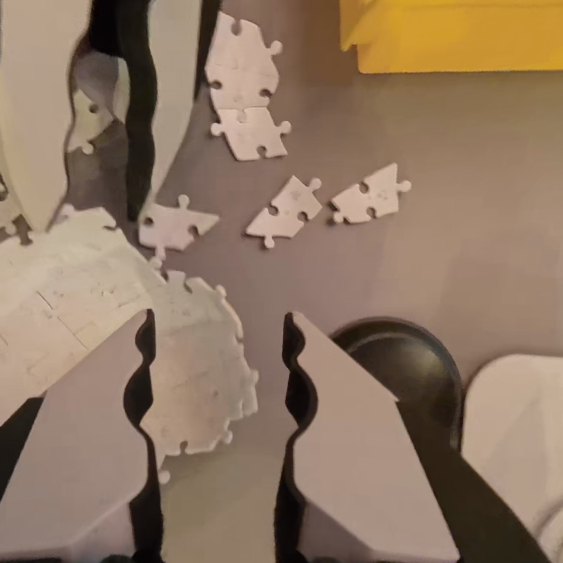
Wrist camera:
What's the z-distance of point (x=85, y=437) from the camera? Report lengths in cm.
7 cm
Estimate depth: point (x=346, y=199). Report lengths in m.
0.24 m
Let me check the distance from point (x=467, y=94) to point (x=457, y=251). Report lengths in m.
0.09 m
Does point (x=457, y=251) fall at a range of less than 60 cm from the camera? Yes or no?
Yes
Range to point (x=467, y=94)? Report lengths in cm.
26 cm
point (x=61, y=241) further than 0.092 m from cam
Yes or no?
Yes
